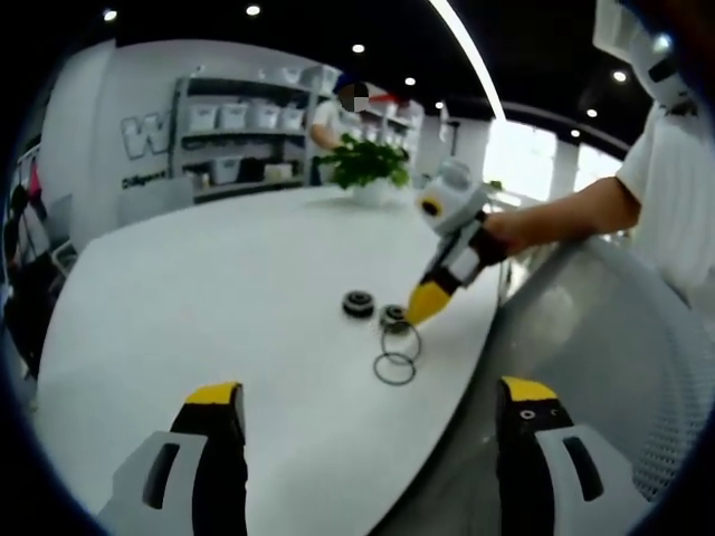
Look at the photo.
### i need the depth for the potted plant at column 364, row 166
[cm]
85.3

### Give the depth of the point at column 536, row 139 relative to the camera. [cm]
333.4

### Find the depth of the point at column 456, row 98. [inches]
144.7

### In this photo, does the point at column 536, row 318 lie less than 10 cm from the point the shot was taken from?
no

